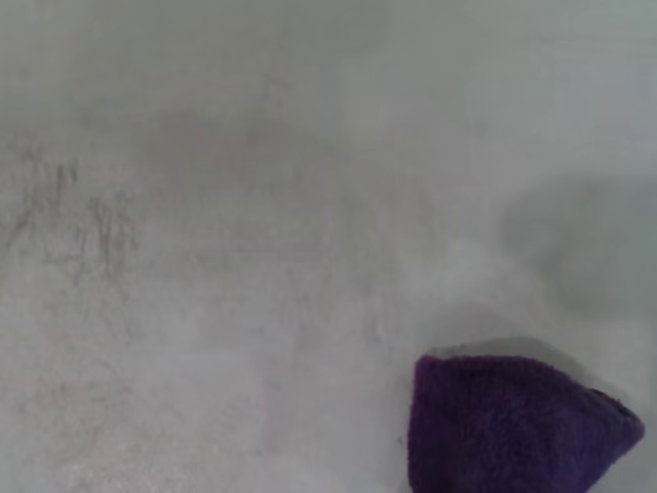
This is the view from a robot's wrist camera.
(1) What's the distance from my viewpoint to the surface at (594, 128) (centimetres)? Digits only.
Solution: 22.5
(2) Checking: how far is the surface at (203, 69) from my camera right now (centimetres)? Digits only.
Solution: 23.0
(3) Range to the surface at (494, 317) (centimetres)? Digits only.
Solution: 21.0
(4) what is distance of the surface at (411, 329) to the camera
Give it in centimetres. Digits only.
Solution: 20.9
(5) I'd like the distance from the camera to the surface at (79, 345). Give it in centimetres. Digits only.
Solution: 20.8
